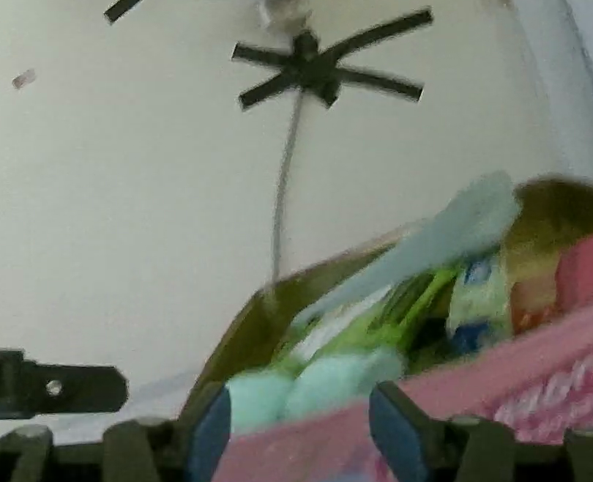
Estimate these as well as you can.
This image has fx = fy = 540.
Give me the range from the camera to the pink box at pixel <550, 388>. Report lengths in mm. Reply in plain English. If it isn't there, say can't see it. 210 mm.
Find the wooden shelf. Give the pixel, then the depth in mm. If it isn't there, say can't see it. can't see it
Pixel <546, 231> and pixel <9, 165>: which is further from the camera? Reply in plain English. pixel <9, 165>
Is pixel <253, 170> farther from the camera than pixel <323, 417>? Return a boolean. true
